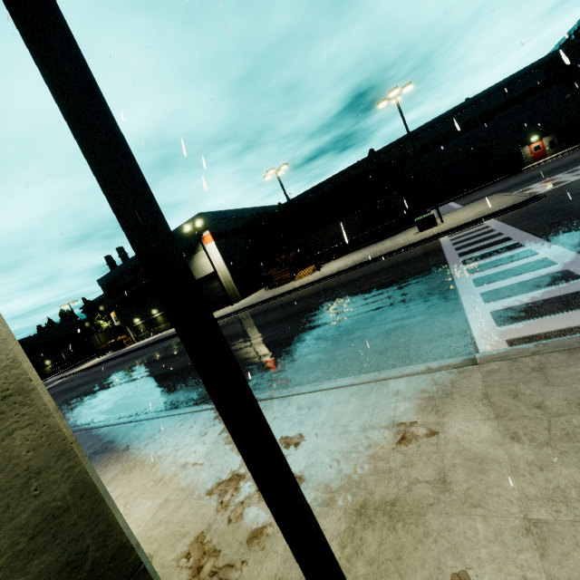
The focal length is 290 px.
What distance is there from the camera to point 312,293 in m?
19.3

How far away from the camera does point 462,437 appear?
3510 millimetres

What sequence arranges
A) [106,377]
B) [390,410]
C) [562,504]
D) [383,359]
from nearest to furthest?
[562,504]
[390,410]
[383,359]
[106,377]

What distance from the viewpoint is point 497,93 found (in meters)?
36.0

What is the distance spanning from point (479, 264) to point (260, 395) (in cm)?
865

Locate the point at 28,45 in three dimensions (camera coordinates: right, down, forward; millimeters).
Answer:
(-1392, -1300, 1544)

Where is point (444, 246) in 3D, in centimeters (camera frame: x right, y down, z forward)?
(815, -232, 1530)

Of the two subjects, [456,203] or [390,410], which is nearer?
[390,410]

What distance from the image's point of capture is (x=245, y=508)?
3.93 m

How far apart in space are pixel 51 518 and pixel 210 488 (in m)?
3.72

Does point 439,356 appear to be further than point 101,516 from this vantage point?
Yes

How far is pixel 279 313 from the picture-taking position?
696 inches

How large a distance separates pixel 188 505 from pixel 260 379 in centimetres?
446

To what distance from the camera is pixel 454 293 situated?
8.62 m

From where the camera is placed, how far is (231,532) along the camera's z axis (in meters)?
3.67

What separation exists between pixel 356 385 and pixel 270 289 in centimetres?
2581

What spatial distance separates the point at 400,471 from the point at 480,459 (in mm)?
879

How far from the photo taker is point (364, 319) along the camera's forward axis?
9.88 metres

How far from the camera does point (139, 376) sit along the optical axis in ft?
59.3

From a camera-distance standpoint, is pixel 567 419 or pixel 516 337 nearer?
pixel 567 419

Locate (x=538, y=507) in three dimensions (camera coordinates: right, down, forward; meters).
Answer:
(2.16, 1.88, 2.52)

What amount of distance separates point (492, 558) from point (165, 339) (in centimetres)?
3322

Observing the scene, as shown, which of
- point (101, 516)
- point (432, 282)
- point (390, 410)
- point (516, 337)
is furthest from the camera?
point (432, 282)
